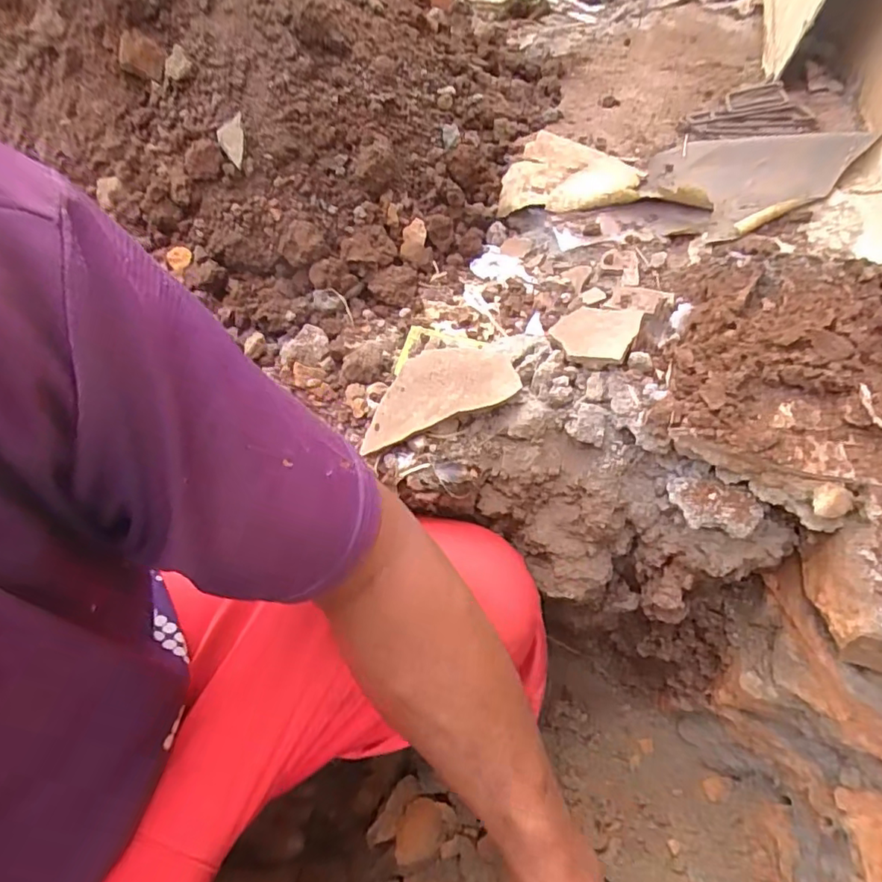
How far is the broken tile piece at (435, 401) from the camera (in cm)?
43.4
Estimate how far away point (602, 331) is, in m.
0.449
